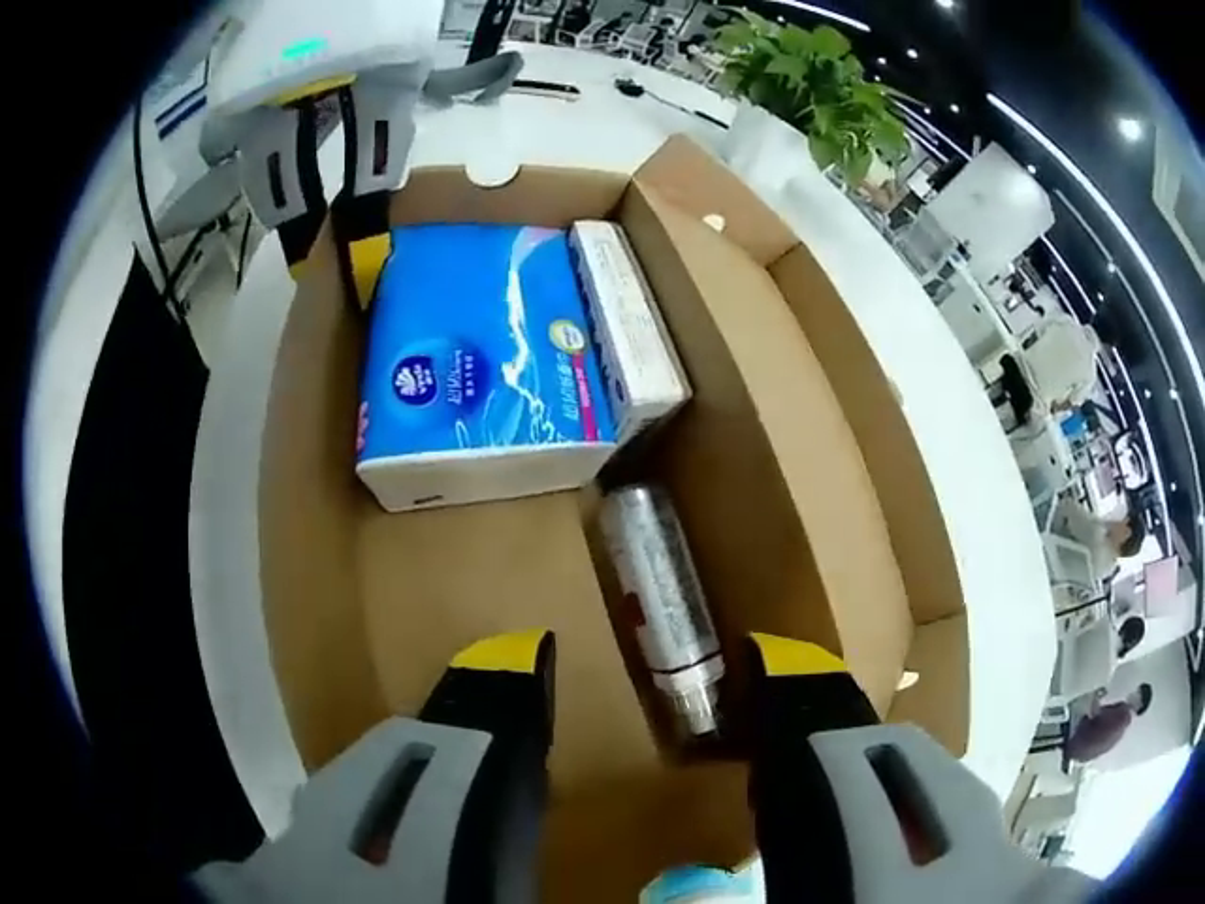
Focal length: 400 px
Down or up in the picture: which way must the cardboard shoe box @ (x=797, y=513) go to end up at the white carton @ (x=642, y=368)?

Up.

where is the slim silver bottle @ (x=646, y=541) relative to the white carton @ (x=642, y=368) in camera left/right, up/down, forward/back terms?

0.1 inches right, 2.7 inches down, 0.3 inches forward.

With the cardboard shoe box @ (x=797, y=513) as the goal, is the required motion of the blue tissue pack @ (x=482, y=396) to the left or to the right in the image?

Right.

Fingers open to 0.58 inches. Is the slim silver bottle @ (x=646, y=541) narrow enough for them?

Nope.

